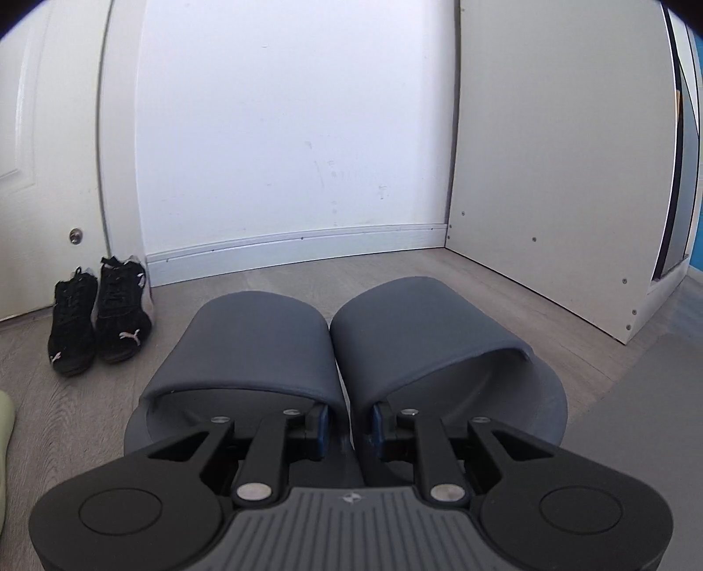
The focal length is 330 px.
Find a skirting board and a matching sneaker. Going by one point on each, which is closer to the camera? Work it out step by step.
Skirting board: pixel (242, 254), depth ~ 63.8 cm
Matching sneaker: pixel (123, 312), depth ~ 38.9 cm
Depths: 38.9 < 63.8
Answer: matching sneaker
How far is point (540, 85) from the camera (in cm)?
45.3
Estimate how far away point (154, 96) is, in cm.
42.3
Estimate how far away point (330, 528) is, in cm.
4.6
